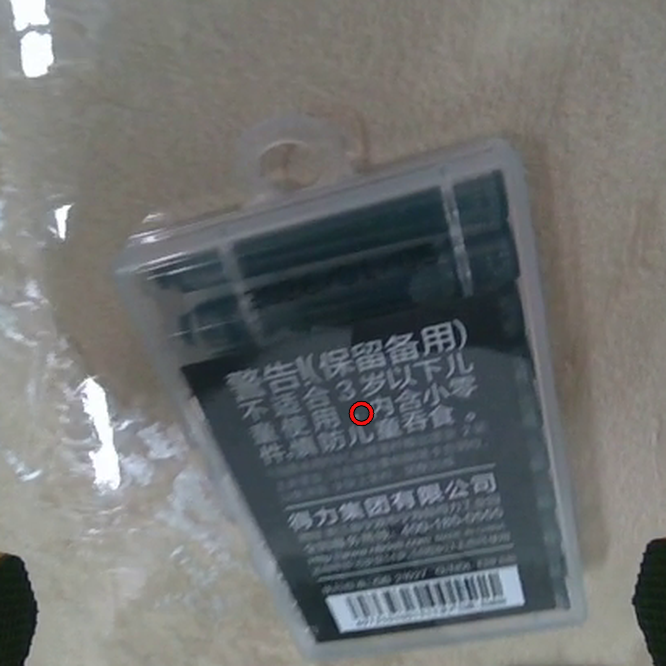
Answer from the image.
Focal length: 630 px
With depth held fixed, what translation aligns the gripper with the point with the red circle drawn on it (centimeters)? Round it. 1 centimeter to the right / 2 centimeters up
